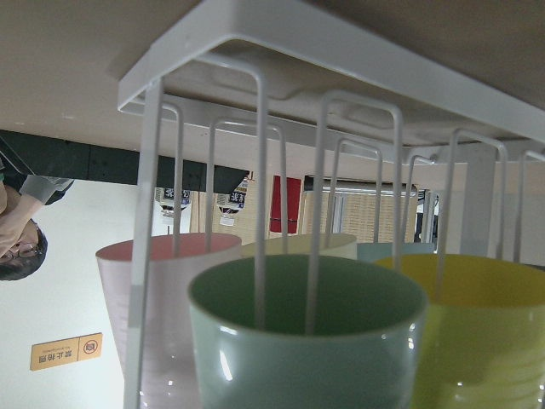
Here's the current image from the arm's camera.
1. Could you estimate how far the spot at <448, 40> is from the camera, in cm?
around 11.9 centimeters
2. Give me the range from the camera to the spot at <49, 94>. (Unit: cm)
around 24.2 centimeters
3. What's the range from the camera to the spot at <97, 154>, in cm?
around 52.1 centimeters
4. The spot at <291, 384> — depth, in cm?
around 9.1 centimeters
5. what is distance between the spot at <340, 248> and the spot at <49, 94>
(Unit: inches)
around 7.8 inches
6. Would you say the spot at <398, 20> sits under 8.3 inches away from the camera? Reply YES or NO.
YES
